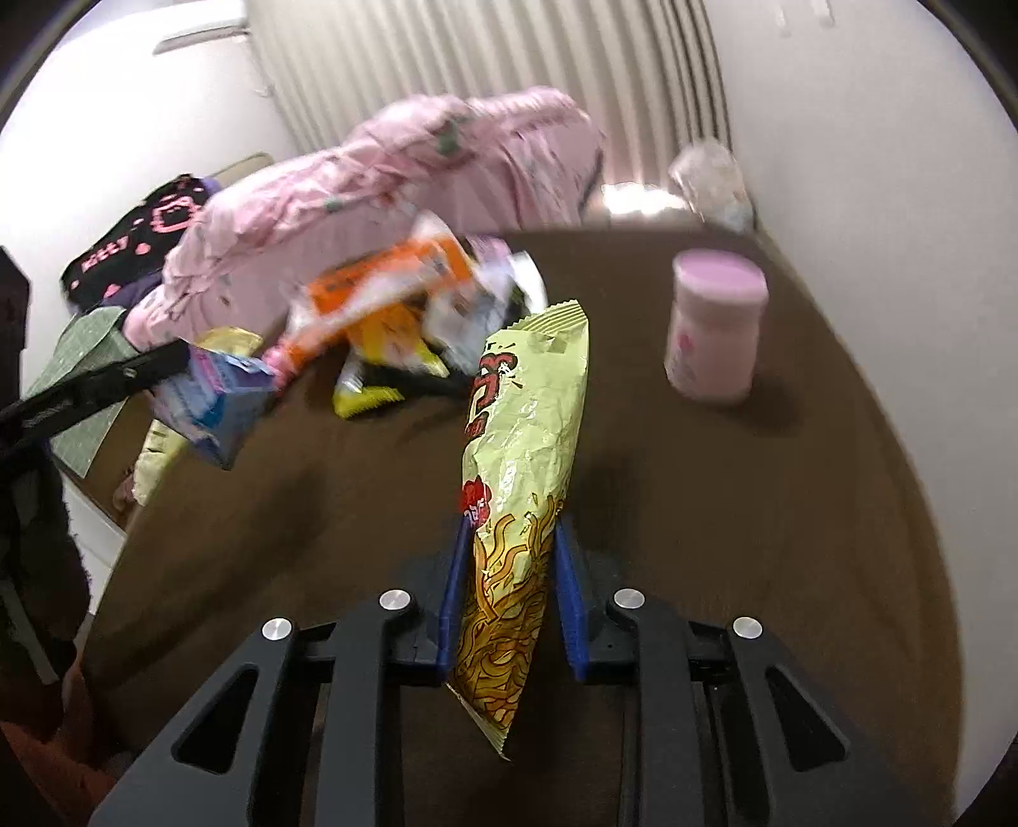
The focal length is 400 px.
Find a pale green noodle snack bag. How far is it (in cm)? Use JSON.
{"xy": [527, 413], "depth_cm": 12.8}
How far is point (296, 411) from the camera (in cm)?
25.6
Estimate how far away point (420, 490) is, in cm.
19.0
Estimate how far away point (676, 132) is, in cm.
152.7
